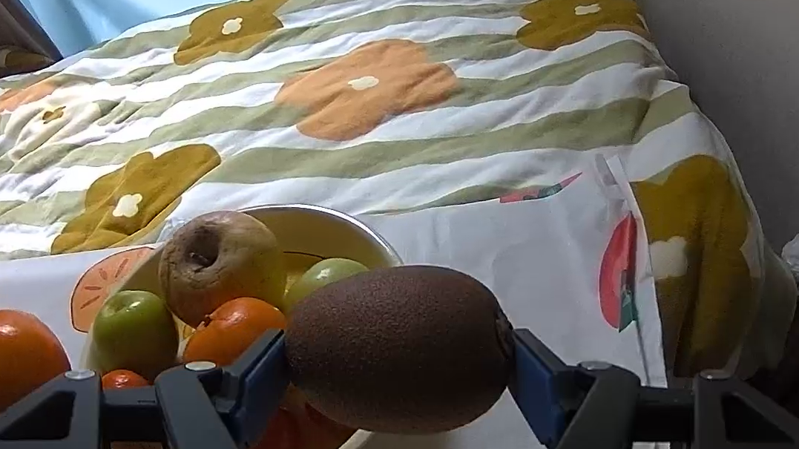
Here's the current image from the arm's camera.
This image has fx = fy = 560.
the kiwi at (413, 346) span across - 5 cm
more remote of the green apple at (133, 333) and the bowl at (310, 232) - The bowl
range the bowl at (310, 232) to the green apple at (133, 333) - 13 cm
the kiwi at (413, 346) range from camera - 12 cm
